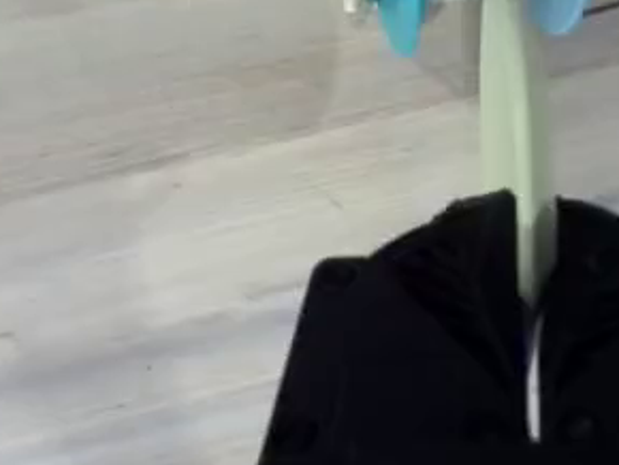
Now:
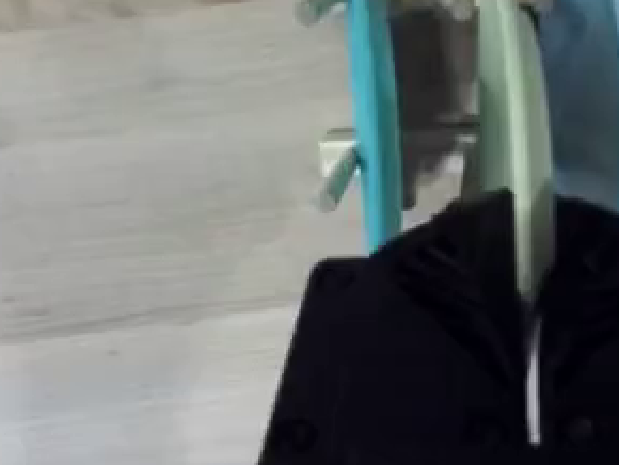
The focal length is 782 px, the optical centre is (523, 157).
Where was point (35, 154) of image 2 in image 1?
[106, 16]
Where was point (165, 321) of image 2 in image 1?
[221, 154]
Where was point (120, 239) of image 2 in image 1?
[180, 85]
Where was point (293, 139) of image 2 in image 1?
out of view
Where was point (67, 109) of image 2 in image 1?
out of view
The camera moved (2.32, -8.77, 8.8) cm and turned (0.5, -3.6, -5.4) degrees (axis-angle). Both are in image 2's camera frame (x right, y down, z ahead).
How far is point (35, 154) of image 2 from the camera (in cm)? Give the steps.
Match in image 1: (106, 16)
Lens distortion: small
Corrected for the turn = (106, 16) rotated by (-0.5, 3.6, 5.4) degrees = (182, -8)
Parallax in y = -8 - 154 = -162 px
Pixels from centre = -8 - 157 = -165 px
Depth = (focal length × move down - pixels from centre × move ahead) / parallax = (782 × (-8.77) - (-165) × 8.8) / (-162) = (-6858.14 - (-1452)) / (-162) = -5406.14 / (-162) = 33.4 cm
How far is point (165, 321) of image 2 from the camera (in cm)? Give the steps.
Match in image 1: (221, 154)
Lens distortion: small
Corrected for the turn = (221, 154) rotated by (-0.5, 3.6, 5.4) degrees = (277, 135)
Parallax in y = 135 - 321 = -186 px
Pixels from centre = 135 - 157 = -22 px
Depth = (focal length × move down - pixels from centre × move ahead) / parallax = (782 × (-8.77) - (-22) × 8.8) / (-186) = (-6858.14 - (-193.6)) / (-186) = -6664.54 / (-186) = 35.8 cm
